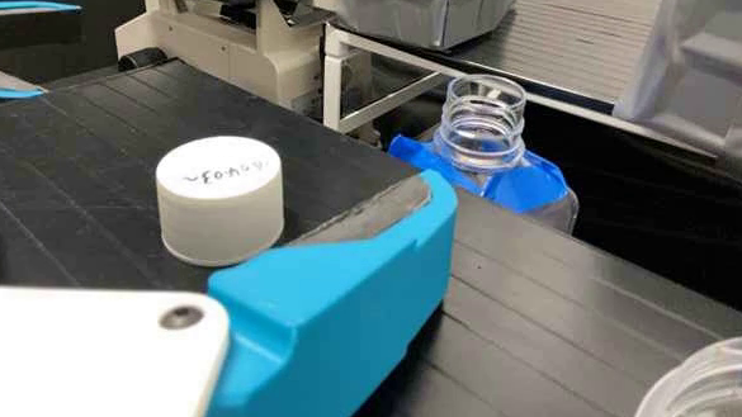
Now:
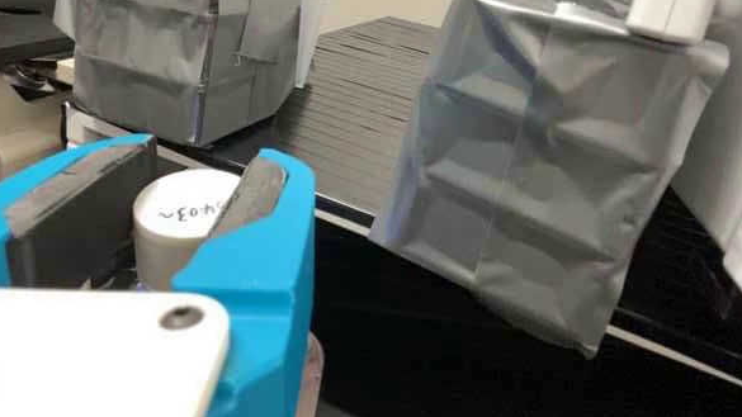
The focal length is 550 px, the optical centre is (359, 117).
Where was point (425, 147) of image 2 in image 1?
[681, 23]
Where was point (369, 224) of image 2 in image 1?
[608, 110]
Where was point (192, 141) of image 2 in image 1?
[437, 44]
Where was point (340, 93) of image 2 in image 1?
[548, 14]
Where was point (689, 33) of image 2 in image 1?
out of view
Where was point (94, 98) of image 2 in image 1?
[354, 15]
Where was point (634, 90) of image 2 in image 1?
out of view
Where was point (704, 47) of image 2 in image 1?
out of view
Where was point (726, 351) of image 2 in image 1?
out of view
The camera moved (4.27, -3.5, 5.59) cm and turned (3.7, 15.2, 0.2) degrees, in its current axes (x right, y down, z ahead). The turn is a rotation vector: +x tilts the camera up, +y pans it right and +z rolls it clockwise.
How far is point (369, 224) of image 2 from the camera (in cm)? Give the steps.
Match in image 1: (608, 110)
Lens distortion: small
Corrected for the turn = (608, 110) rotated by (-3.7, -15.2, -0.2) degrees = (448, 144)
Shift in y = 144 − 224 = -80 px
Pixels from centre = 144 − 117 = 27 px
Depth = (focal length × move down − pixels from centre × move ahead) / shift = (550 × (-3.5) − 27 × 5.59) / (-80) = (-1925 − 150.93) / (-80) = -2075.93 / (-80) = 25.9 cm
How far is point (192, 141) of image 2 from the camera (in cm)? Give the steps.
Match in image 1: (437, 44)
Lens distortion: small
Corrected for the turn = (437, 44) rotated by (-3.7, -15.2, -0.2) degrees = (290, 80)
Shift in x = 290 − 192 = 98 px
Pixels from centre = 290 − 359 = -69 px
Depth = (focal length × move right − pixels from centre × move ahead) / shift = (550 × 4.27 − (-69) × 5.59) / 98 = (2348.5 − (-385.71)) / 98 = 2734.21 / 98 = 27.9 cm
